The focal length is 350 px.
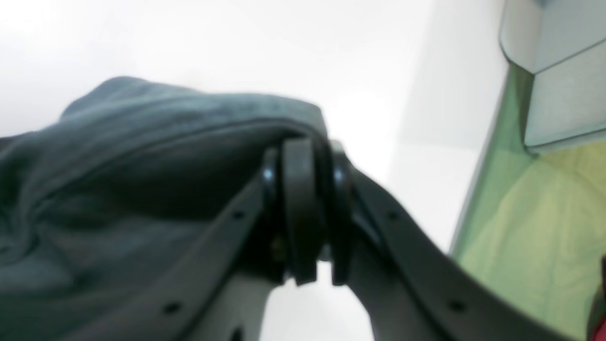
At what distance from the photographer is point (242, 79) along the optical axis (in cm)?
28.8

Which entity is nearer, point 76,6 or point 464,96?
point 76,6

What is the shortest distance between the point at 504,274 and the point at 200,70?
1.137 feet

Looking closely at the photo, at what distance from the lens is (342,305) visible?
0.283 m

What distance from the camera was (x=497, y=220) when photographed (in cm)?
35.3

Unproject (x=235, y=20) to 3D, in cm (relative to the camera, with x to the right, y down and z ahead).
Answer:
(-5.5, -12.3, 29.5)

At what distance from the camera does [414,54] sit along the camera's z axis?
1.183 ft

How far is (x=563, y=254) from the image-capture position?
378 mm

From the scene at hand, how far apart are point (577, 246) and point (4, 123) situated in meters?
0.548

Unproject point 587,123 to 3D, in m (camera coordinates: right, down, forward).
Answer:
(0.287, -0.047, 0.338)

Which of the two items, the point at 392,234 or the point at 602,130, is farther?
the point at 602,130

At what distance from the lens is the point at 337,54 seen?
32.6cm

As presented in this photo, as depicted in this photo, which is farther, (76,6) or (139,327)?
(76,6)

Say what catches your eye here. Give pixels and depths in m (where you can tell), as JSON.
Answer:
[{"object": "worktop", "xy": [230, 23], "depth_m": 0.294}, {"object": "t-shirt", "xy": [103, 214]}]

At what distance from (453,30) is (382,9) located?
0.312 feet

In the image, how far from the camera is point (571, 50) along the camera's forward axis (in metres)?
0.390

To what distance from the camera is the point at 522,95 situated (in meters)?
0.411
